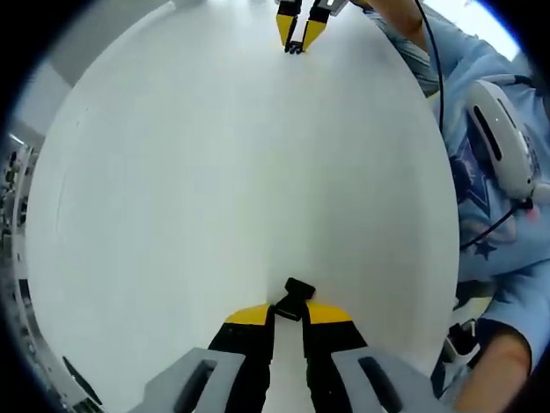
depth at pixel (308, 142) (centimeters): 15
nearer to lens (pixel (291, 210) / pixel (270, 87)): pixel (291, 210)
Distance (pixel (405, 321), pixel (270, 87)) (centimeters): 27
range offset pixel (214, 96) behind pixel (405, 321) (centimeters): 5
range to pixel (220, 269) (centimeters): 13
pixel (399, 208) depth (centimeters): 14
